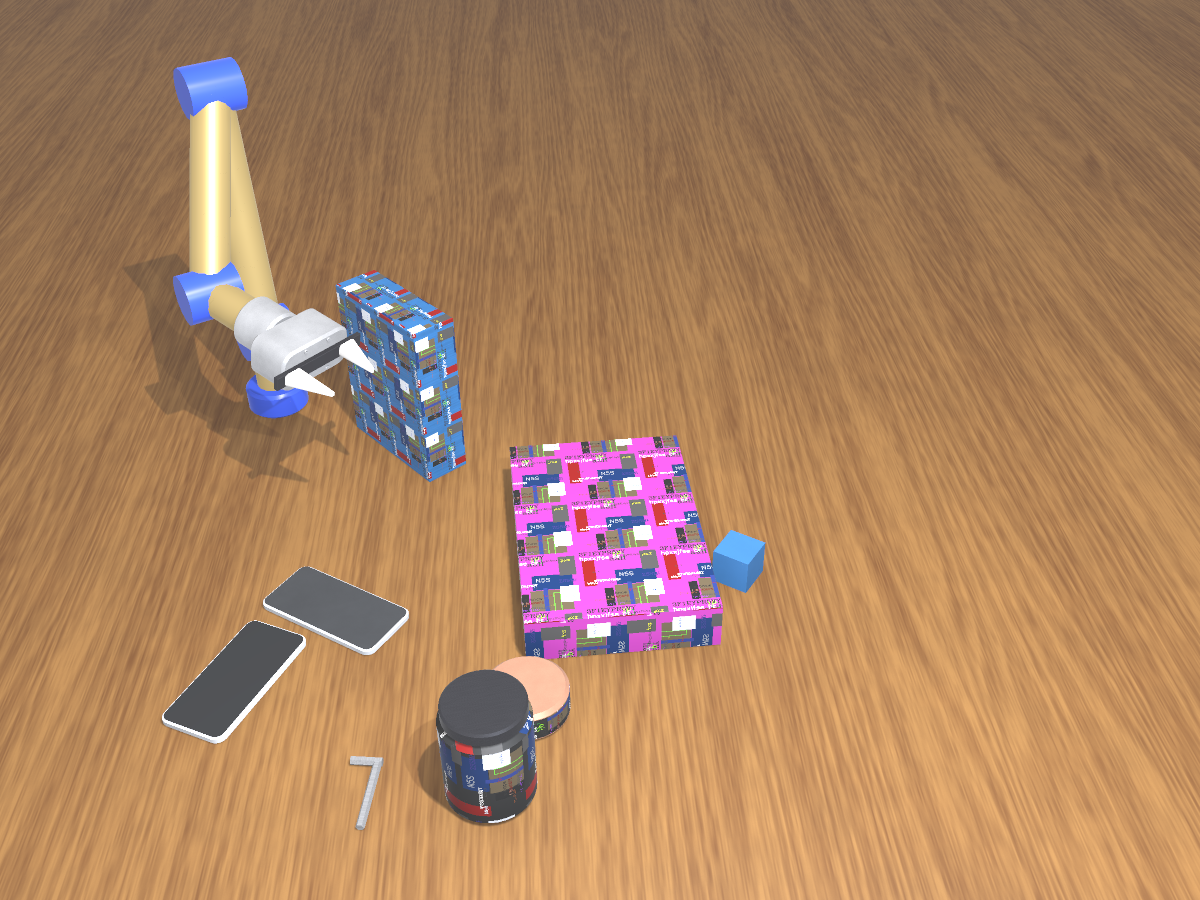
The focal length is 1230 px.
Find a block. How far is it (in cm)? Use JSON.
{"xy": [738, 561], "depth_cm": 132.8}
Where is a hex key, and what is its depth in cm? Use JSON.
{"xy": [370, 785], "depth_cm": 113.3}
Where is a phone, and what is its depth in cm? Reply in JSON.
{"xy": [336, 610], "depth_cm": 131.9}
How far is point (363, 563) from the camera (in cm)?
139.2
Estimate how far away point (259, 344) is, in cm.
133.7
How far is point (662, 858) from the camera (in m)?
1.08
